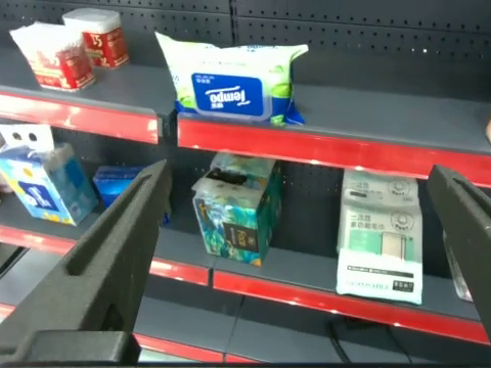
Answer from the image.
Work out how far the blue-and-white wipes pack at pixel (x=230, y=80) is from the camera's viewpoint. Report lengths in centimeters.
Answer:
41.9 cm.
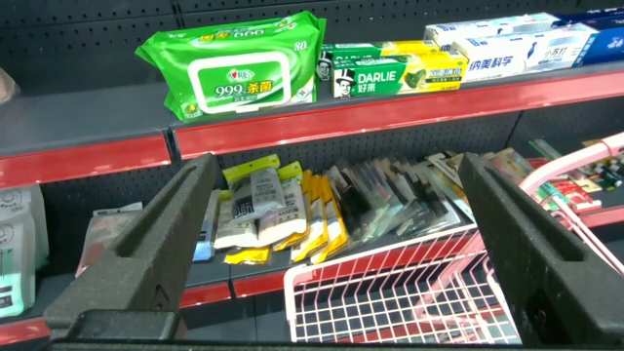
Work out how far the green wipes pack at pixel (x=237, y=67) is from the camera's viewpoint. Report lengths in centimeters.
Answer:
37.7 cm.
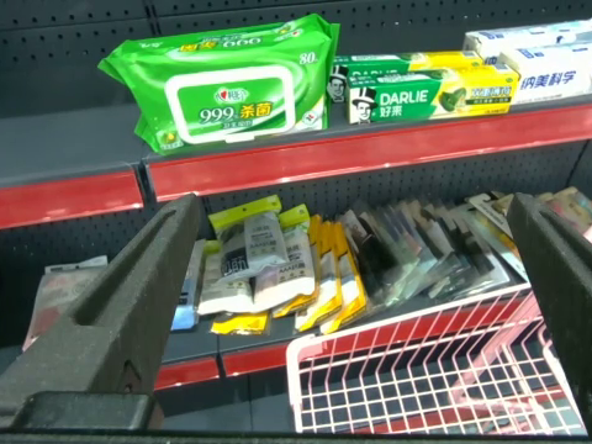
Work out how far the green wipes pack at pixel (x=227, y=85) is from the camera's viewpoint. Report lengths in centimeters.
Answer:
37.7 cm.
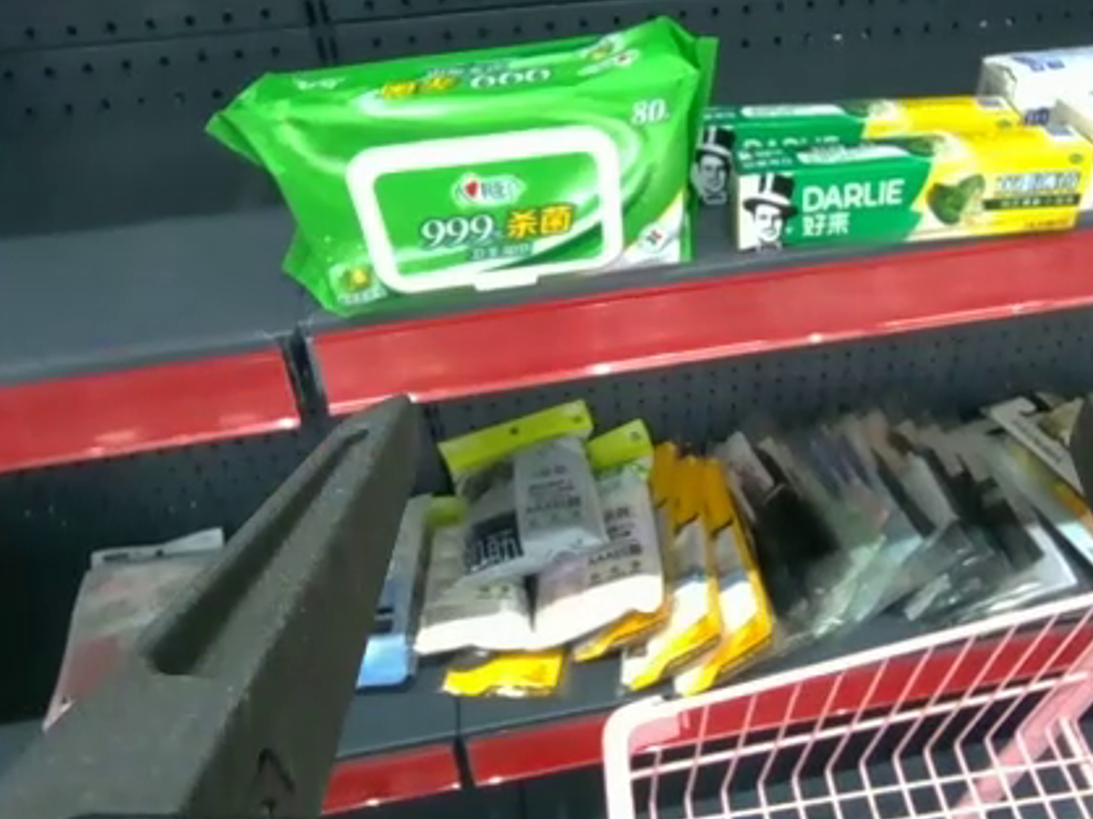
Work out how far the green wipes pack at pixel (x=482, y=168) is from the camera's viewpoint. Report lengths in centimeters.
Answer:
37.8 cm.
